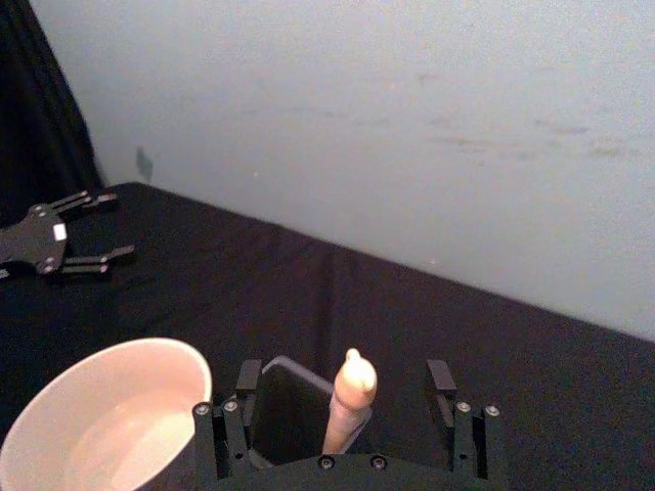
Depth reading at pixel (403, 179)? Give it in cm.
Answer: 44.7 cm
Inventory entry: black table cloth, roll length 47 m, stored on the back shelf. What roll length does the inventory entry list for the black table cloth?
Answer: The inventory entry lists a roll length of 47 m.
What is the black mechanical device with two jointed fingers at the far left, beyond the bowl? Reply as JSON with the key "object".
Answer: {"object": "robot gripper"}
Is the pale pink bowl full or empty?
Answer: The pale pink bowl looks empty.
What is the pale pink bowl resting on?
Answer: A black cloth-covered surface
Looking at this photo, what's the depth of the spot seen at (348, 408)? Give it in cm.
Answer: 16.8 cm
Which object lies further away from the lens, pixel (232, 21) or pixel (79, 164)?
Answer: pixel (79, 164)
